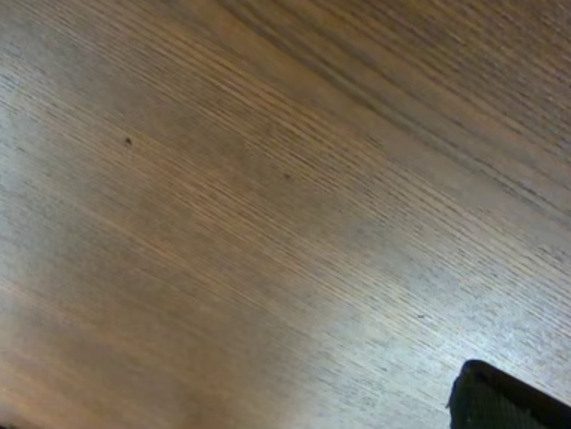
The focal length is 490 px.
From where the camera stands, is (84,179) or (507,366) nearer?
(84,179)

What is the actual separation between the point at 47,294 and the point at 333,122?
17.6 cm

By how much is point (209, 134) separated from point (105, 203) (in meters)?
0.062

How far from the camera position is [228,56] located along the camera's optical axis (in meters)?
0.173

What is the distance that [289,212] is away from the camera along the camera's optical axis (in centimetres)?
20.5

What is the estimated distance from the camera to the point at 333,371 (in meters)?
0.253

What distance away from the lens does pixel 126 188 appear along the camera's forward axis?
0.206 m

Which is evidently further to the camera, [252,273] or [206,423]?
[206,423]

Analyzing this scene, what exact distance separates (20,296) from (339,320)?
0.170m

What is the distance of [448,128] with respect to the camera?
0.180 metres

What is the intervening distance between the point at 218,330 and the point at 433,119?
0.470 feet

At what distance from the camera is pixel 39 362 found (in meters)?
0.278

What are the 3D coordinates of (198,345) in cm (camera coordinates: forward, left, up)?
(25.4, 4.6, -6.9)

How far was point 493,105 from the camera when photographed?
0.574ft

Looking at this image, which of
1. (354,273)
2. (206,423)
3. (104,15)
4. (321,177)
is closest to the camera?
(104,15)

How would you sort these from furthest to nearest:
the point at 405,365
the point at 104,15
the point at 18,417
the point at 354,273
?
the point at 18,417 > the point at 405,365 > the point at 354,273 > the point at 104,15

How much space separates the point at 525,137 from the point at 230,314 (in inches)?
5.76

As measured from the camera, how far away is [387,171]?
0.628ft

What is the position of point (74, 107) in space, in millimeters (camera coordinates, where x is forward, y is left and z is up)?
(188, 86, 44)

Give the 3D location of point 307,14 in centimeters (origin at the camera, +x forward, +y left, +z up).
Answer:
(16.4, -0.7, 6.7)

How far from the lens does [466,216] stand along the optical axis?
0.199 m

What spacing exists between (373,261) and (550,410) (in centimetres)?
13.7

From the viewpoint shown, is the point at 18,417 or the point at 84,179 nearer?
the point at 84,179
